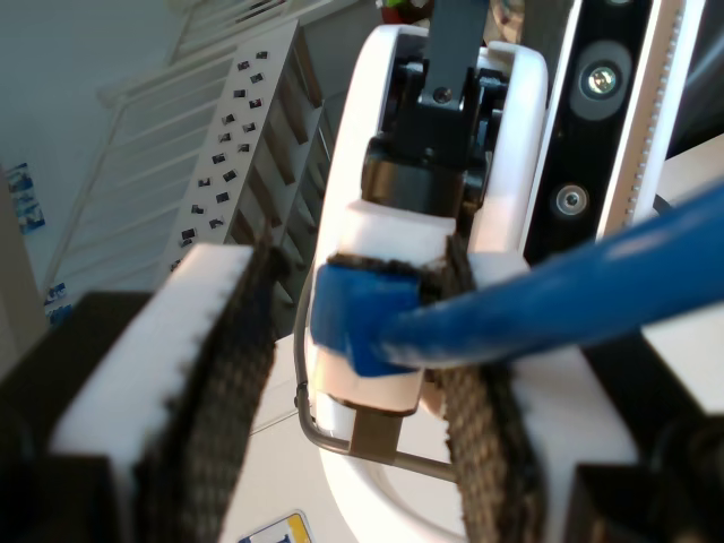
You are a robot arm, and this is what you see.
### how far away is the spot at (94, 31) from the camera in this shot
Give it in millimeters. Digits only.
3514

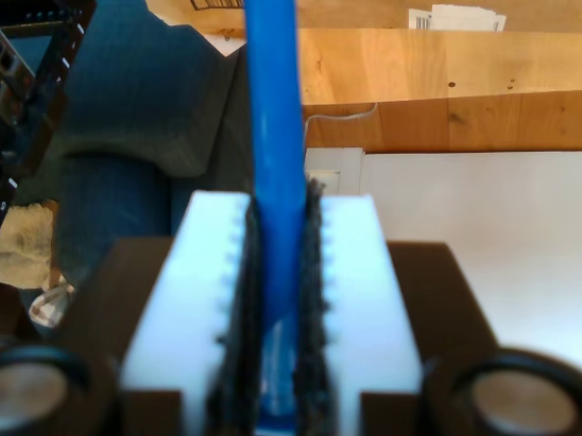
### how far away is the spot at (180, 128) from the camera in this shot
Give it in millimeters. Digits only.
1065

